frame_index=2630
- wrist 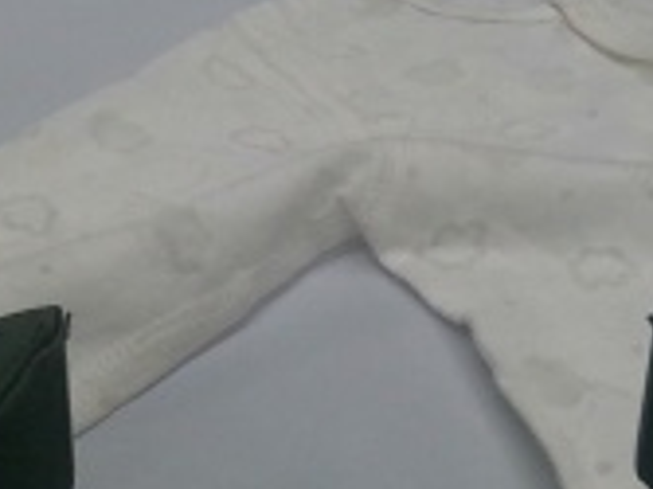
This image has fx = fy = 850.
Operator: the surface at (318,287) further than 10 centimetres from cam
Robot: Yes
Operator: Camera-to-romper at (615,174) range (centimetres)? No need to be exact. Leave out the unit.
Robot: 21
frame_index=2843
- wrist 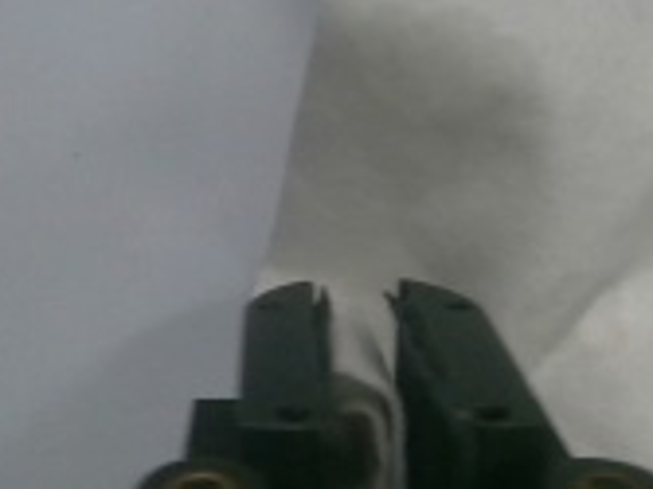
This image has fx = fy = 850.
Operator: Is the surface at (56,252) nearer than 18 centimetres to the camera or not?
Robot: Yes
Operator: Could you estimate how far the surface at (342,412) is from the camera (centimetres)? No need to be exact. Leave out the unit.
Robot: 9
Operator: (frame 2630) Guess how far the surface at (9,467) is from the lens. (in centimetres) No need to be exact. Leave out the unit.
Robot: 8
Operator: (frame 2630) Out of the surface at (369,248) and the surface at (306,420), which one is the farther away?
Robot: surface at (369,248)
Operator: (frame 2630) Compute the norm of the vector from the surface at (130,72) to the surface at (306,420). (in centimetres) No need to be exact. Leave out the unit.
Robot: 15
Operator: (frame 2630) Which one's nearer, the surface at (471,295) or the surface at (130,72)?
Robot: surface at (471,295)
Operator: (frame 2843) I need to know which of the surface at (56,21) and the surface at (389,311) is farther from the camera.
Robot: surface at (56,21)
